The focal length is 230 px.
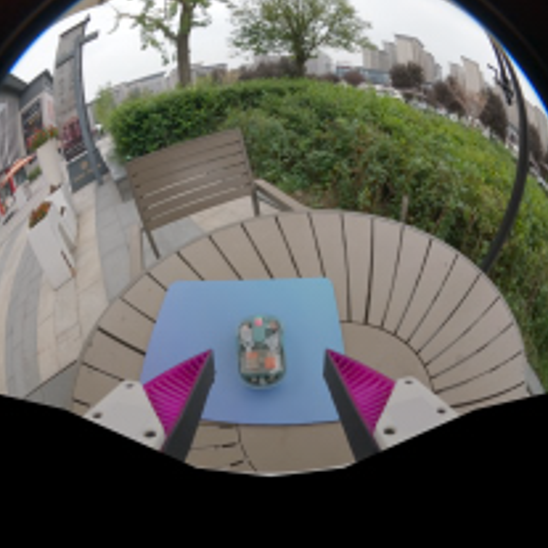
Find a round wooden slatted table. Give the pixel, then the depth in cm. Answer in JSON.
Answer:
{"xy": [398, 289], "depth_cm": 33.6}

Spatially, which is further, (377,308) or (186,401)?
(377,308)

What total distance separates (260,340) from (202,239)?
0.913 feet

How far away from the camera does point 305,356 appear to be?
272 mm

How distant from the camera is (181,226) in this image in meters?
1.832

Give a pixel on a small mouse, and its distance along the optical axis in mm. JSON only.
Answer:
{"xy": [260, 350], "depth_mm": 246}

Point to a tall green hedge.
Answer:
(398, 136)

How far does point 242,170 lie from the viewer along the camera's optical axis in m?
0.879

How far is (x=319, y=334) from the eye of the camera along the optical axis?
29.1cm

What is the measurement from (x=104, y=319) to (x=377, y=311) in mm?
443

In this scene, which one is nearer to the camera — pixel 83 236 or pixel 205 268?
pixel 205 268

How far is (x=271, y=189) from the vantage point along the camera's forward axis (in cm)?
88.2

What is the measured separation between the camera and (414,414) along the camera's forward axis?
0.069 meters

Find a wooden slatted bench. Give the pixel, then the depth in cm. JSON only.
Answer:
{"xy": [199, 178], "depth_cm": 81.5}

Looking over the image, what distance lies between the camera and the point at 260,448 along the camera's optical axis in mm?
198

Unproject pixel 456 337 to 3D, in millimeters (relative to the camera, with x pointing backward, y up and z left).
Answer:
(-261, -101, -282)

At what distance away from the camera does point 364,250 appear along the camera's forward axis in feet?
1.323

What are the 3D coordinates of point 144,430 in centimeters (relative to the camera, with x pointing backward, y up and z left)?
(-6.1, -6.0, 4.9)

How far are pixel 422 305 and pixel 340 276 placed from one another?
147 millimetres

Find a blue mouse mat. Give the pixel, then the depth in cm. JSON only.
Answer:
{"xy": [213, 332], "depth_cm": 30.2}

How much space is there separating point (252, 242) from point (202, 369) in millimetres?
331

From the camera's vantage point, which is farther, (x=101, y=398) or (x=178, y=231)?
(x=178, y=231)
